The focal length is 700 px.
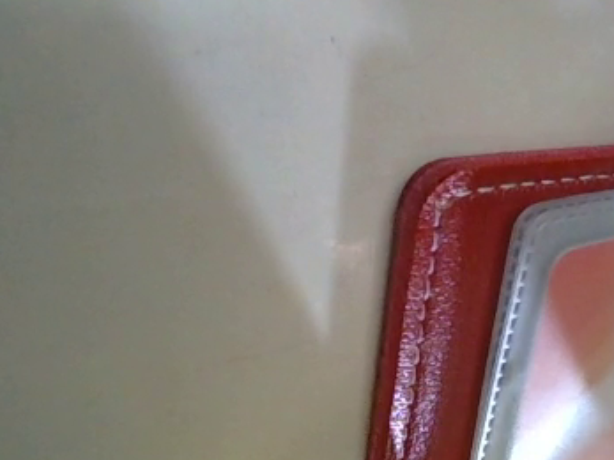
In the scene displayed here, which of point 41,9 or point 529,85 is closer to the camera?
point 41,9

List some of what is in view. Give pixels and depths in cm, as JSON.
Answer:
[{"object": "holder", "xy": [437, 306], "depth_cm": 7.7}]

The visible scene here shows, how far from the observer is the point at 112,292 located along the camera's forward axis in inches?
2.44

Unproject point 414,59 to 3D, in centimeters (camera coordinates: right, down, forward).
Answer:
(1.0, -1.6, 6.5)

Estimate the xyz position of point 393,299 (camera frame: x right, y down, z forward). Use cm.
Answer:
(0.9, 0.8, 7.5)

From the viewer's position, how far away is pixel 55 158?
0.055m

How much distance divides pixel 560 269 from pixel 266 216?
38 millimetres

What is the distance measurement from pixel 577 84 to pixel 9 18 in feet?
0.185

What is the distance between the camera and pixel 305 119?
0.063m

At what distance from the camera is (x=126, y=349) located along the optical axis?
0.065 meters

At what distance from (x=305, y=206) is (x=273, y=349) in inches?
0.63

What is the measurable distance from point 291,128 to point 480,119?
0.071 ft

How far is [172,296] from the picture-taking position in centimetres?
6.5

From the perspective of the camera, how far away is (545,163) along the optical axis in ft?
0.247

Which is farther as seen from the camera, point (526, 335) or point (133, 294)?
point (526, 335)

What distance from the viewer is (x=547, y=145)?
7.8 cm

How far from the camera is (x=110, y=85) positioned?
0.180ft
